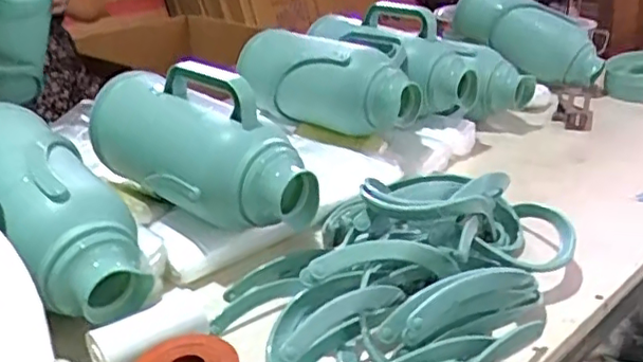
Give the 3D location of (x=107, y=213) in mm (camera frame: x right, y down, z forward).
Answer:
(-232, 35, 702)

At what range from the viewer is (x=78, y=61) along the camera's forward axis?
5.158 feet

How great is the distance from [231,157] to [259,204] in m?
0.08

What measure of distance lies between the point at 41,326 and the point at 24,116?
467 mm

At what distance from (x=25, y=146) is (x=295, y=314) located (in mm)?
385

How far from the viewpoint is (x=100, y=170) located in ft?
3.27

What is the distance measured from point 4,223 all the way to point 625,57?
1.23 meters

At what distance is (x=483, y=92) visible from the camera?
47.55 inches

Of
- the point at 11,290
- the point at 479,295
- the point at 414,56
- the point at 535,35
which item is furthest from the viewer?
the point at 535,35

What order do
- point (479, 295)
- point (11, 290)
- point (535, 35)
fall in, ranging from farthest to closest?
point (535, 35), point (479, 295), point (11, 290)

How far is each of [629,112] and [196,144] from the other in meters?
0.96

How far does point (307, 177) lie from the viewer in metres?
0.78

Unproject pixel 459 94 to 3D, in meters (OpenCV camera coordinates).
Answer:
(0.249, -0.155, 1.163)

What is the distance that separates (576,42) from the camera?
4.743ft

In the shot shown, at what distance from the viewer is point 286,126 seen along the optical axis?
3.881 feet

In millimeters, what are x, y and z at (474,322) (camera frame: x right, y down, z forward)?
(151, 139, 636)

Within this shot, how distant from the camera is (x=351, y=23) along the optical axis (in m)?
1.27

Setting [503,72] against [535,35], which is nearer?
[503,72]

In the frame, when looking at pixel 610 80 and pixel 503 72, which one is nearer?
pixel 503 72

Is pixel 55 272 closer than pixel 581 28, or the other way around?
pixel 55 272

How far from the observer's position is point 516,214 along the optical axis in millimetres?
893

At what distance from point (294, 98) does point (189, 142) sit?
0.36m

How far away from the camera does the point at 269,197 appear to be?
775 millimetres
